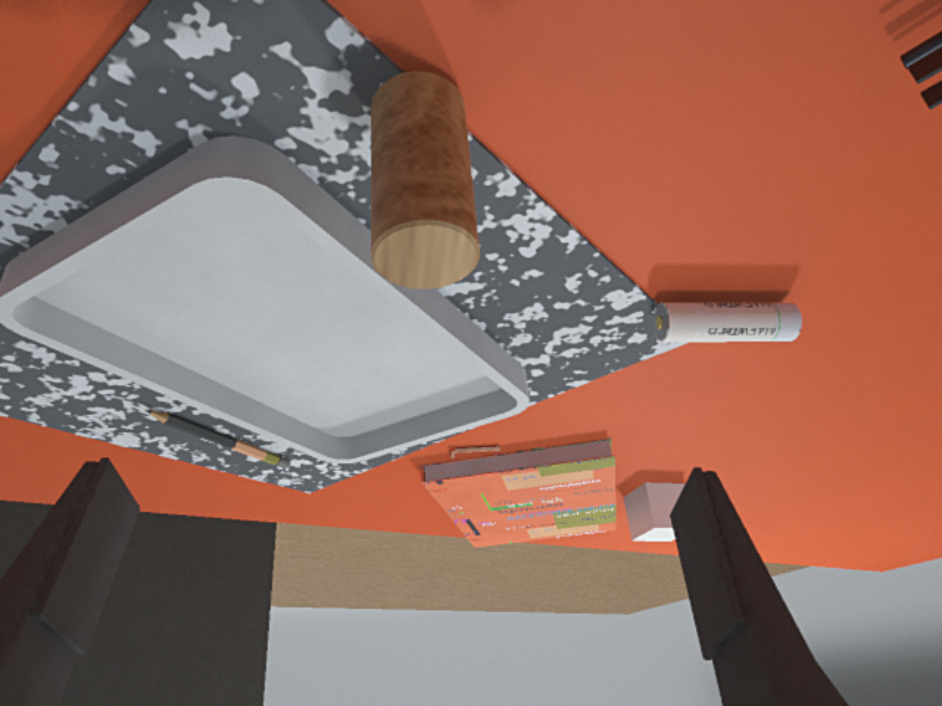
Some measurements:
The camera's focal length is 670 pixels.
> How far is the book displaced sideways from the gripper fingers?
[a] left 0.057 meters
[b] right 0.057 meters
b
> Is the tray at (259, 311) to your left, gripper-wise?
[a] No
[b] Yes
b
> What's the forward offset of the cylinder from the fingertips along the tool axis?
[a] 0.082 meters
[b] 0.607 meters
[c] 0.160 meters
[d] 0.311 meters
a
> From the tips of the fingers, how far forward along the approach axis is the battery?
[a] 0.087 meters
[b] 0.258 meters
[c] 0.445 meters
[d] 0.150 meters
d
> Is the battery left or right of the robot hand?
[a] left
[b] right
b
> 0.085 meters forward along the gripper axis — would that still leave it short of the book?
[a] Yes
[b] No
a
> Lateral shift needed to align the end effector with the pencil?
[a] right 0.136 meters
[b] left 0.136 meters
b
